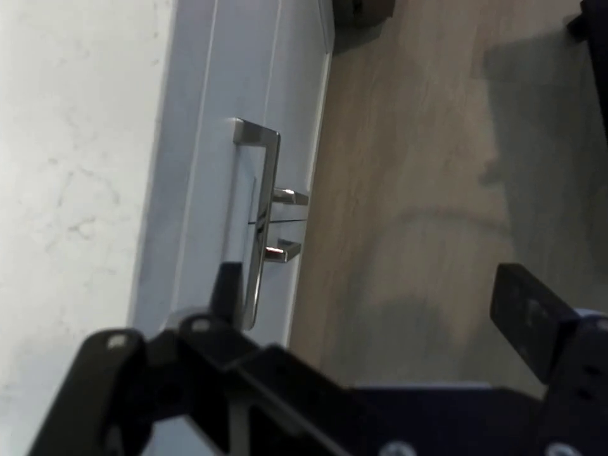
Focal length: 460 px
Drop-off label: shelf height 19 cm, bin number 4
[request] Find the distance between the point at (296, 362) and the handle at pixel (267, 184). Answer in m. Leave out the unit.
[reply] 0.233
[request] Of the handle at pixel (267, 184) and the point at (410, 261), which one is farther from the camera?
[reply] point at (410, 261)
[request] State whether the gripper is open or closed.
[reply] It is open.
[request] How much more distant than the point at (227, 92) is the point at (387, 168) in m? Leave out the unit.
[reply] 0.833
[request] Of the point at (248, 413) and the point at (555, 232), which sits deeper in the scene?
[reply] point at (555, 232)
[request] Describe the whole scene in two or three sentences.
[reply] A pale, faintly veined countertop runs along the left, with light grey-blue cabinet fronts and shiny metal handles beside it. A brownish wood-look floor with soft shadows fills the right side, and dark objects are partly visible at the top. The black jaws of a gripper reach in from the bottom of the view.
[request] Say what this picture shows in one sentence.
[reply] A wrist or gripper camera looks down past black gripper jaws at a pale countertop, light-coloured cabinet fronts with shiny metal handles, and a wood-look floor.
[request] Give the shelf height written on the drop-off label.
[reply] 19 cm
